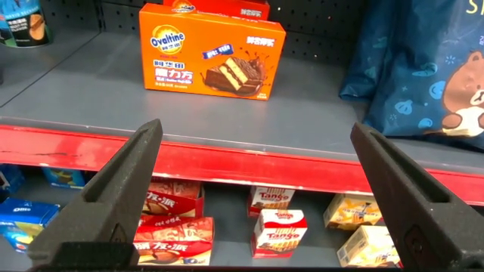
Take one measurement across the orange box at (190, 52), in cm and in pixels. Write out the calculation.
Physical span ≈ 17.2 cm
Endpoints: (142, 45), (277, 65)
Span in pixels = √((277 - 142)² + (65 - 45)²) = 136 px
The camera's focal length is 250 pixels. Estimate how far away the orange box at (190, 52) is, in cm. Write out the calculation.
Depth = focal length · physical span / span in pixels = 250 · 17.2 / 136 = 31.6 cm
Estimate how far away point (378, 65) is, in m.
0.374
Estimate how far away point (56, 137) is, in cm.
25.7
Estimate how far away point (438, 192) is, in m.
0.081
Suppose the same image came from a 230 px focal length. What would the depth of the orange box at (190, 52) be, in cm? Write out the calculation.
Depth = focal length · physical span / span in pixels = 230 · 17.2 / 136 = 29.1 cm
